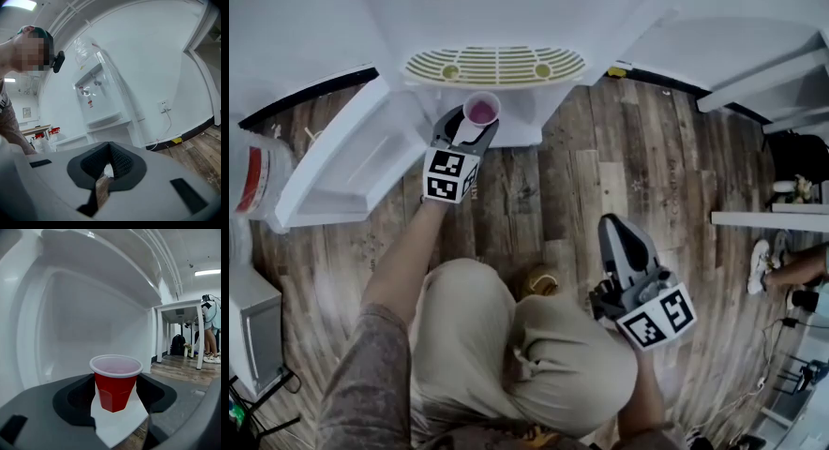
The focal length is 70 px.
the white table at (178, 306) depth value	573 millimetres
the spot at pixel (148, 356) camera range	196 millimetres
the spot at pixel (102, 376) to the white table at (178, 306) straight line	1035 millimetres
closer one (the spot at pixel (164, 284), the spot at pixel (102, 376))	the spot at pixel (102, 376)
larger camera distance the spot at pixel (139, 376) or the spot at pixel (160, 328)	the spot at pixel (160, 328)
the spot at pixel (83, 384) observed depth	63 millimetres
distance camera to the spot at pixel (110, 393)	72 millimetres
